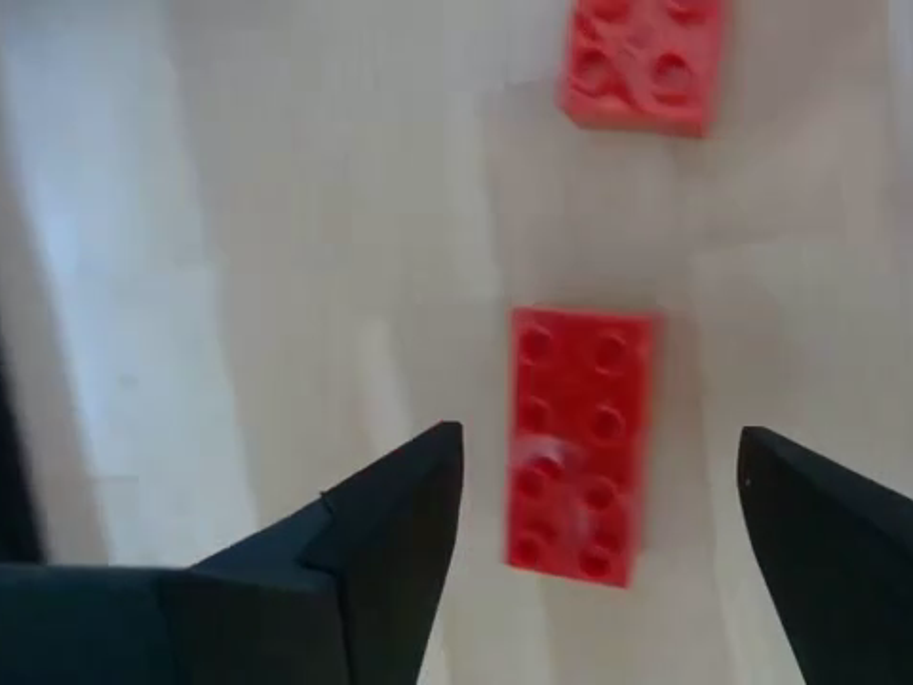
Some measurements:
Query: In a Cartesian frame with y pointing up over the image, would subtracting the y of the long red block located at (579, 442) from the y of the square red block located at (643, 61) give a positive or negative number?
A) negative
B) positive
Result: B
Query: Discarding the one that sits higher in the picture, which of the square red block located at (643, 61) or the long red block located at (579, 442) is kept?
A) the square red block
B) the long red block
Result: B
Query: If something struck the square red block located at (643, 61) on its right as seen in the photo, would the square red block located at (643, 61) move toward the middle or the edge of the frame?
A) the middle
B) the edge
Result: A
